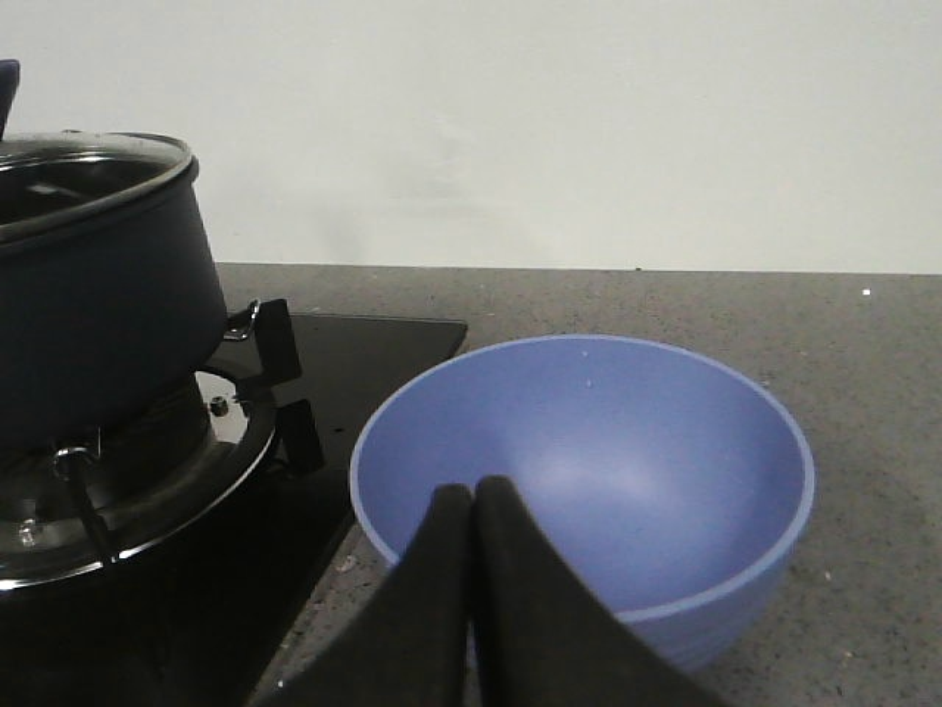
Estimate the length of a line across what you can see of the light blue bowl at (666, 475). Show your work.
Real size: about 14.6 cm
Edge pixels: (388, 401), (790, 548)
Apparent size = sqrt((790 - 388)^2 + (548 - 401)^2) = 428 px
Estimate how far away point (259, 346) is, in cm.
38.8
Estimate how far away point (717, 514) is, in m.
0.279
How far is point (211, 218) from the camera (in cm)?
61.6
